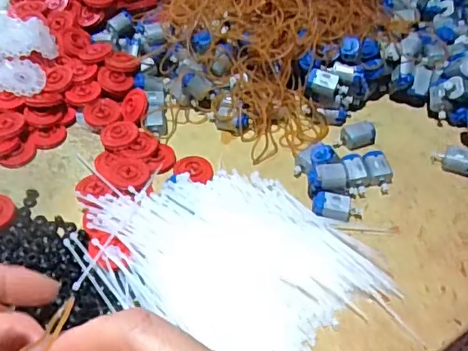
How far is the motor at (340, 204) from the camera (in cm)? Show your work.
Opposite edges: (312, 201), (362, 212)
Physical span ≈ 4.0 cm
Span in pixels = √((362 − 312)² + (212 − 201)²) = 51 px
Focal length ≈ 520 px
Depth = focal length × physical span / span in pixels = 520 × 4.0 / 51 = 40.8 cm
